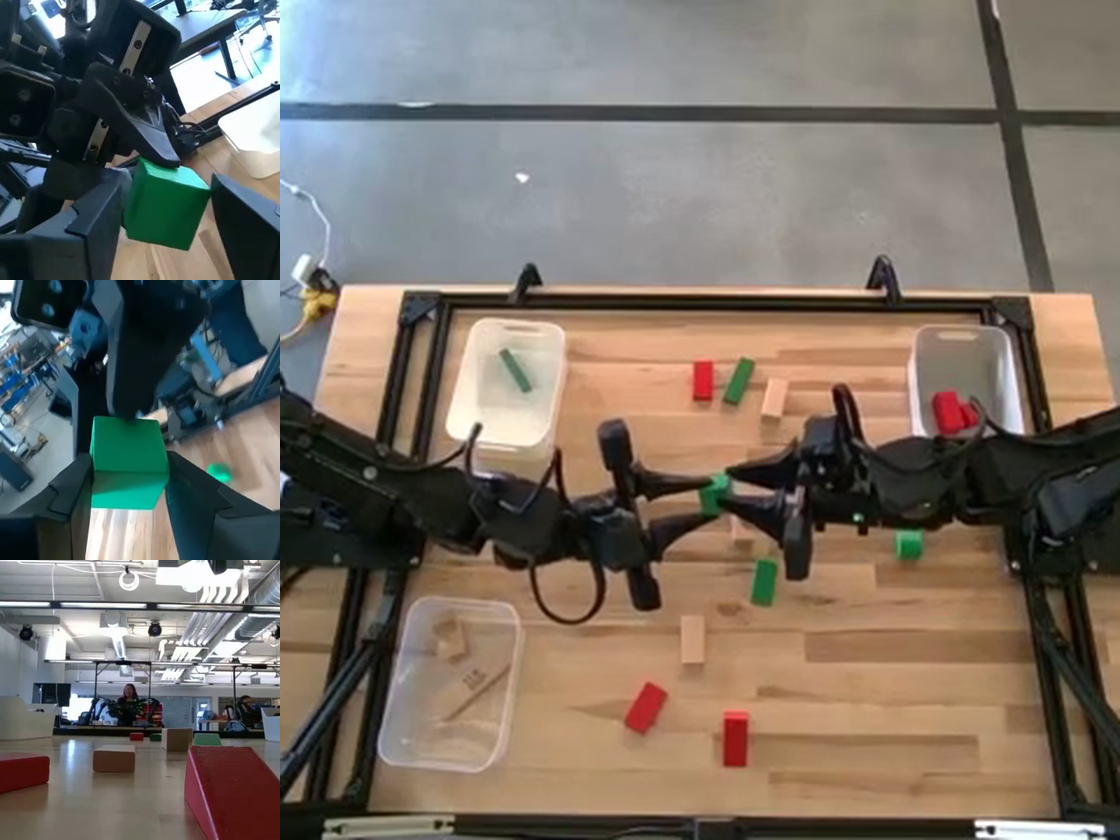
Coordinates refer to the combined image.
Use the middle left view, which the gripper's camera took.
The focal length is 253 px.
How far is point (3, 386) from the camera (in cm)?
483.1
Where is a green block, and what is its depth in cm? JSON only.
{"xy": [126, 448], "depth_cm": 9.6}
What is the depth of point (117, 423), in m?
0.104
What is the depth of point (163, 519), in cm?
45.8
